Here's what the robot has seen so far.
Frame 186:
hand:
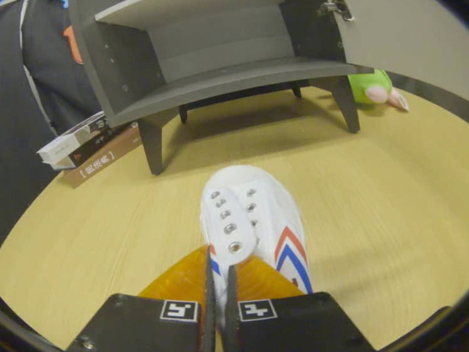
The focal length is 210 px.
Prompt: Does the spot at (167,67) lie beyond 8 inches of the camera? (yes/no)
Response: Yes

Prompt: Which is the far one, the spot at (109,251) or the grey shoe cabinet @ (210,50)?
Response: The grey shoe cabinet @ (210,50)

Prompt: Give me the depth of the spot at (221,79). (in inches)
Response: 8.6 inches

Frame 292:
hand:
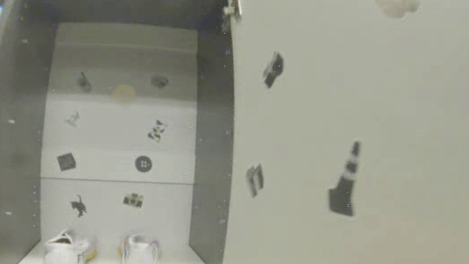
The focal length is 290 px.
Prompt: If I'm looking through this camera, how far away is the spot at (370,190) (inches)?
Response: 7.7 inches

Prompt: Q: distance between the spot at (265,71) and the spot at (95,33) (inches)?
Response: 20.1 inches

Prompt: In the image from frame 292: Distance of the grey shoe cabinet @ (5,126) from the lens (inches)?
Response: 13.5 inches

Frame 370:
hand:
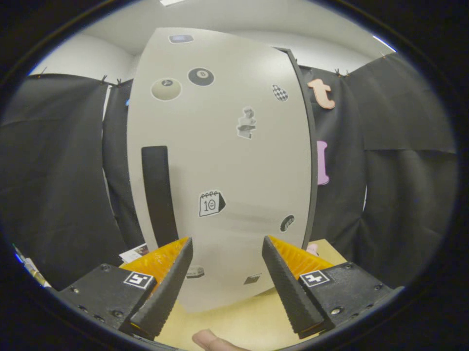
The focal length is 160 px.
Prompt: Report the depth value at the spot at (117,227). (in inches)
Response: 33.8 inches

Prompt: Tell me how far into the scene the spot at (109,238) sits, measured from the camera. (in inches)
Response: 30.1 inches

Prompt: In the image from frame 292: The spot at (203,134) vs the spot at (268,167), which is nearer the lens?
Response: The spot at (268,167)

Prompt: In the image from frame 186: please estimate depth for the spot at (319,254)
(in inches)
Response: 5.7 inches

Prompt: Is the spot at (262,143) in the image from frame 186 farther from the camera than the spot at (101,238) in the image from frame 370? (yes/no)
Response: No

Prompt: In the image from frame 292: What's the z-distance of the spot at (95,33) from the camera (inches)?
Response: 25.4 inches

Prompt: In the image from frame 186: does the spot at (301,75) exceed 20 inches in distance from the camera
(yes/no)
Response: No

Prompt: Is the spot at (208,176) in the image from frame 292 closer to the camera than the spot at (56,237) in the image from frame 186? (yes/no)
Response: No

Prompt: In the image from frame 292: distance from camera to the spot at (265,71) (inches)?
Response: 14.2 inches

